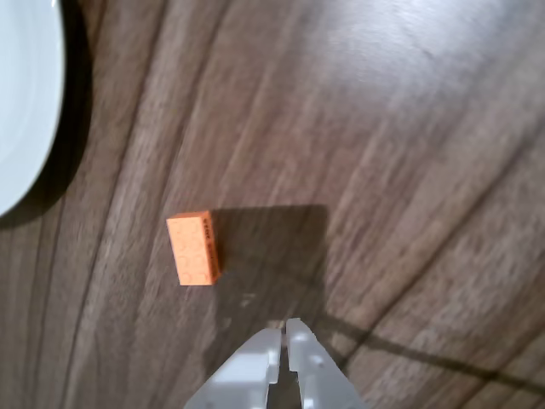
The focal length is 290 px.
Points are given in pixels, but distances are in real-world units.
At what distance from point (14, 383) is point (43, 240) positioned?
134 millimetres

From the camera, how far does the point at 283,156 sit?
0.137 m

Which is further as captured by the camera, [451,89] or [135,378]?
[135,378]

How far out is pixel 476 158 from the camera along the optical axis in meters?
0.116

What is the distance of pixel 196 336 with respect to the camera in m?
0.172

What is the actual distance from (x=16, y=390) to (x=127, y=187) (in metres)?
0.204

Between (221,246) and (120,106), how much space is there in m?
0.090

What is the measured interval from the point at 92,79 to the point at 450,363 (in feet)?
0.736

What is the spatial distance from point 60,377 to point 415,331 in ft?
0.765

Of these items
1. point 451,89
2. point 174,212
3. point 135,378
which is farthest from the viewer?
point 135,378

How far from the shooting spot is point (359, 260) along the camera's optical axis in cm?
13.7

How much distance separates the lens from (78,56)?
0.156 meters

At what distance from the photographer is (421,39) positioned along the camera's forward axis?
0.113m

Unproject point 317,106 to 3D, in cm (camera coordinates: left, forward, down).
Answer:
(-3.0, 12.9, -5.0)

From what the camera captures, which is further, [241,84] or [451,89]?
[241,84]

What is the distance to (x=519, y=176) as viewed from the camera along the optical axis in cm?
11.4

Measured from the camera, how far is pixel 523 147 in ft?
0.365

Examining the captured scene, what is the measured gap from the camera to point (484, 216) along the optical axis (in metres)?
0.120

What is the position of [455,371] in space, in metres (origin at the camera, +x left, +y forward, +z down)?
(-0.094, 0.135, 0.069)

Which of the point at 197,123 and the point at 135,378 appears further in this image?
the point at 135,378

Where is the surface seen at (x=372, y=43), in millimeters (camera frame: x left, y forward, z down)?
(-49, 118, -71)

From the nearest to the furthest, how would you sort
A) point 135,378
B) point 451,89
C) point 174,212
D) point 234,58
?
1. point 451,89
2. point 234,58
3. point 174,212
4. point 135,378

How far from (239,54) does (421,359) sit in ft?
0.535
